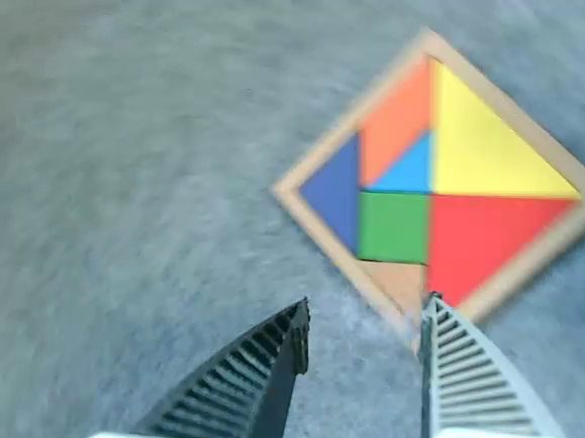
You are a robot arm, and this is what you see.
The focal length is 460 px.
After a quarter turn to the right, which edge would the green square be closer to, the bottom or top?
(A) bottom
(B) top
A
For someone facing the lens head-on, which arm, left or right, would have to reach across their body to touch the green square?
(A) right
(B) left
A
